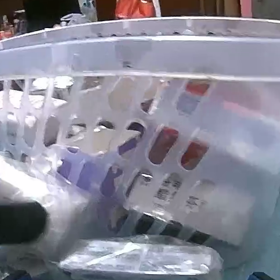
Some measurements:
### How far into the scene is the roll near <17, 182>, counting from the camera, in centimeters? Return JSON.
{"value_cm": 17}

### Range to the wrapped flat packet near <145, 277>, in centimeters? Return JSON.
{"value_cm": 12}

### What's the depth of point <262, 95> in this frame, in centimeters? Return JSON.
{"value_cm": 13}

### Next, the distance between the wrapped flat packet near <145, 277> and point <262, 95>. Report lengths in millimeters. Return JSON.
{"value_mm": 84}

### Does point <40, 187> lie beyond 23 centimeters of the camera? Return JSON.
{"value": false}

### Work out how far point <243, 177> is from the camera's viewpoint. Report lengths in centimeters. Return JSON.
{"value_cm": 15}

